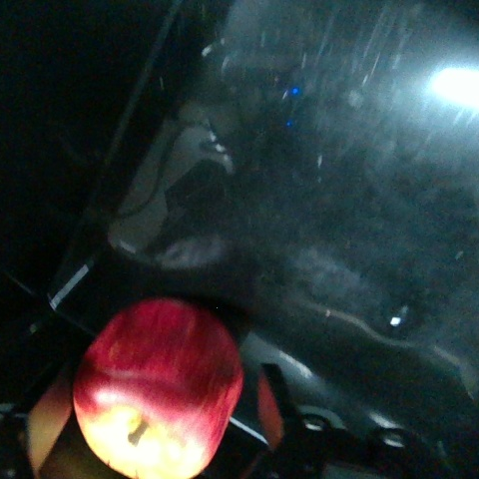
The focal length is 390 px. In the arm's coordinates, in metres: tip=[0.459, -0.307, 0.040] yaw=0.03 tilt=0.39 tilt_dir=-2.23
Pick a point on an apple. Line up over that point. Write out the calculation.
Apple: at (159, 381)
Going straight down, the gripper lands at: (163, 390)
Error right in the image ~ 0.006 m
Error up in the image ~ 0.024 m
Image right, in the arm's axes = (cos(yaw), sin(yaw)) = (cos(0.03), sin(0.03)) = (1.000, 0.030)
Image up, in the arm's axes = (-sin(yaw), cos(yaw)) = (-0.030, 1.000)
Move = error right * image right + error up * image up = 0.006 * (1.000, 0.030) + 0.024 * (-0.030, 1.000) = (0.005, 0.024) m
Goal = tip + move = (0.459, -0.307) + (0.005, 0.024) = (0.464, -0.283) m
Distance to move = sqrt(0.005**2 + 0.024**2) = 0.025 m
Lined up to begin with (within 0.02 m)? 0.025 >= 0.02, so no
